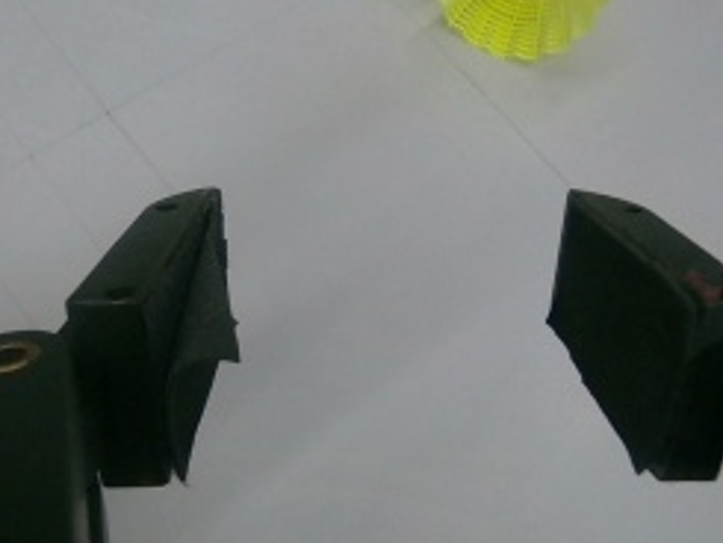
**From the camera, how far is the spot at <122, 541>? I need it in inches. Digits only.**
7.2

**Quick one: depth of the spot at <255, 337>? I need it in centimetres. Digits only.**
20.8

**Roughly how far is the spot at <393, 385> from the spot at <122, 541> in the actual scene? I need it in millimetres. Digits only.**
93

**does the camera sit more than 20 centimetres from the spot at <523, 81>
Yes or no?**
yes

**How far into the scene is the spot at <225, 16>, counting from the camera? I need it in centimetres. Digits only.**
24.8

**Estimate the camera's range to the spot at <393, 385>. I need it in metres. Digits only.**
0.210

